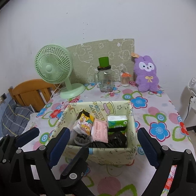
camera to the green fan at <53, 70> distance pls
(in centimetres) 39.2
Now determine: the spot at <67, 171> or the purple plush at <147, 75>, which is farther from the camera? purple plush at <147, 75>
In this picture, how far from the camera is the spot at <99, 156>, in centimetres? 15.9
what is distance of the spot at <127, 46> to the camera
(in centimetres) 47.4
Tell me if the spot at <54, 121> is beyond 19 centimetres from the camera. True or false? True
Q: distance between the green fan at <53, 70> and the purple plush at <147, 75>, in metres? 0.465
